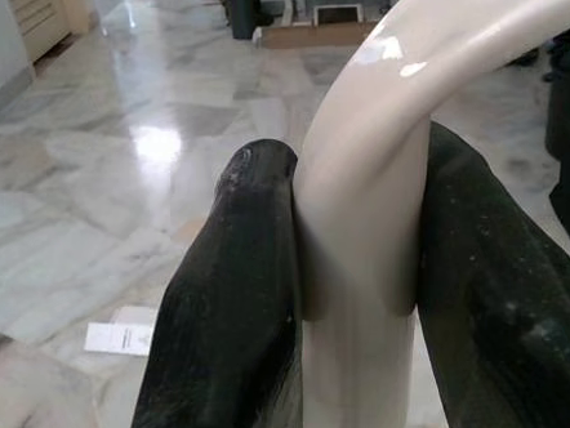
The depth of the spot at pixel (370, 329) is 3.3 inches.
By my estimate, the spot at pixel (92, 344) is 42.0 inches from the camera.
The spot at pixel (334, 348) is at a depth of 3.5 inches.
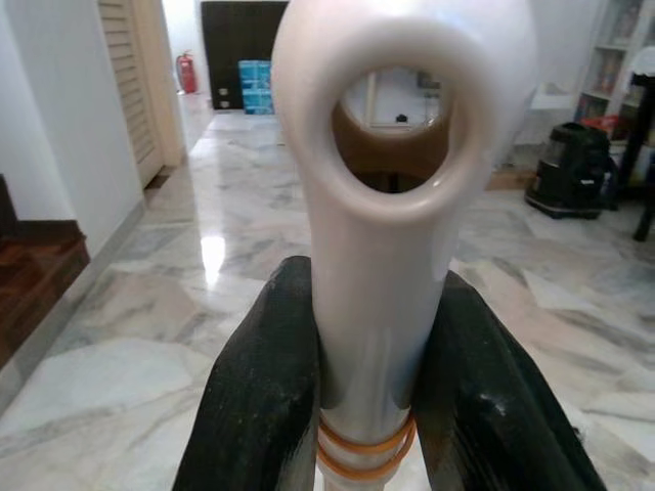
The depth of the spot at pixel (332, 439) is 3.3 inches.
By my estimate, the spot at pixel (361, 351) is 2.6 inches from the camera.
The spot at pixel (388, 386) is at a depth of 2.9 inches.
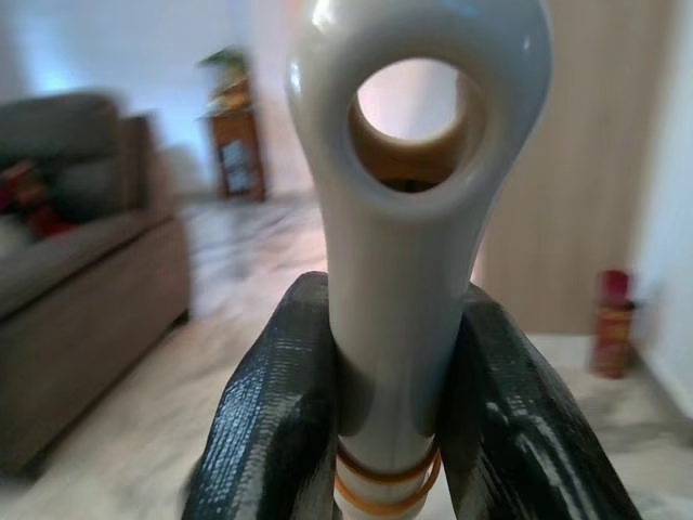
The depth of the spot at pixel (458, 364) is 2.8 inches.
By my estimate, the spot at pixel (327, 368) is 2.5 inches from the camera.
The spot at pixel (399, 39) is at a depth of 2.2 inches.
